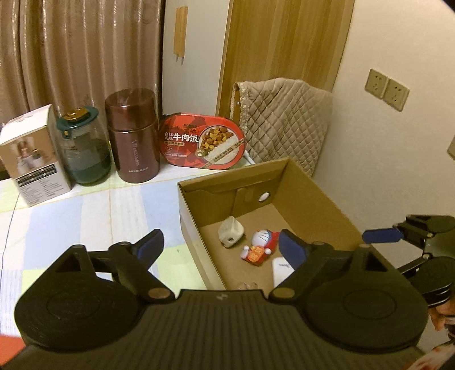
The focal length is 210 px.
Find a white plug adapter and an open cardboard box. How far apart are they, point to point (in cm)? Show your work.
White plug adapter: at (230, 231), depth ~ 34.9 cm
Open cardboard box: at (313, 185), depth ~ 33.6 cm
Gap across the image ~ 15.9 cm
Depth gap = 34.9 - 33.6 = 1.3 cm
Straight-line distance = sqrt(gap across the image**2 + depth gap**2) = sqrt(15.9**2 + 1.3**2) = 16.0 cm
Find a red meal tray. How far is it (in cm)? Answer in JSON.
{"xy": [203, 141], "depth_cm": 49.0}
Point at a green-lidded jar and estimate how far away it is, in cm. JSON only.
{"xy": [84, 148], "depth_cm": 37.2}
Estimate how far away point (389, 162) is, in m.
0.580
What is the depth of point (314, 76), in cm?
64.0
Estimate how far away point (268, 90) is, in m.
0.544
